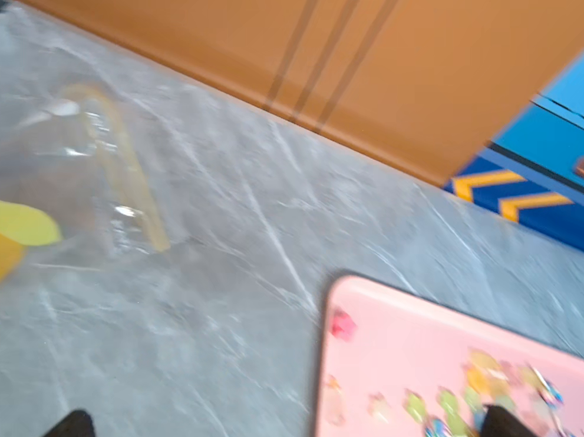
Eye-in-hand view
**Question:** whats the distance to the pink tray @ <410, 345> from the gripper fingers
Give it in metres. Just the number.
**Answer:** 0.324

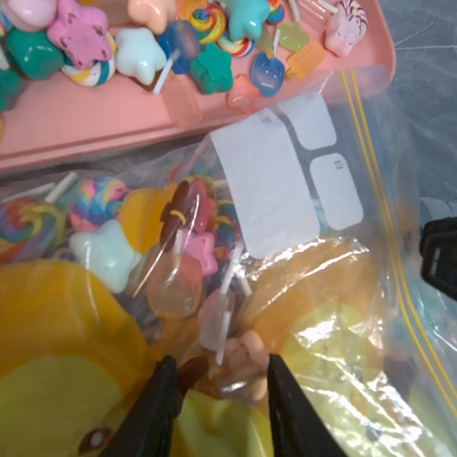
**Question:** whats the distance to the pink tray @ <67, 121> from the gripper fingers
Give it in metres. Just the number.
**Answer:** 0.119

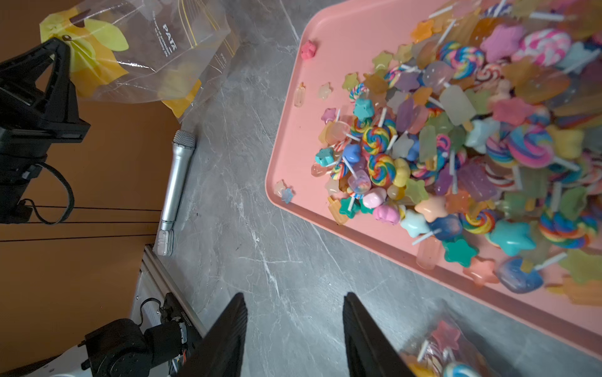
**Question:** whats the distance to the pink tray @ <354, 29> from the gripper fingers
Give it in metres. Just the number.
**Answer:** 0.308

